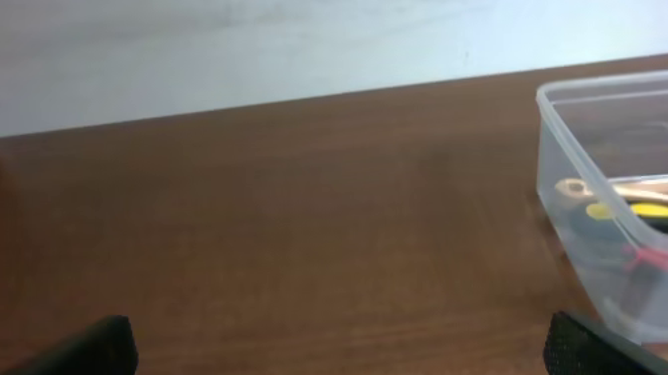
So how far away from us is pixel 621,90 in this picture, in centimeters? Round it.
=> Somewhere near 34 cm.
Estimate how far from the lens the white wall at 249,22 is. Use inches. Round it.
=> 22 in or so.
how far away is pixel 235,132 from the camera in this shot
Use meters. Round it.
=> Close to 0.57 m.
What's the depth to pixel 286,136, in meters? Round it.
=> Close to 0.54 m.
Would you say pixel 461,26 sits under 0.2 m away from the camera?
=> no
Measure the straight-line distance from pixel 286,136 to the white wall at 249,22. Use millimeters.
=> Roughly 163 mm in a straight line.
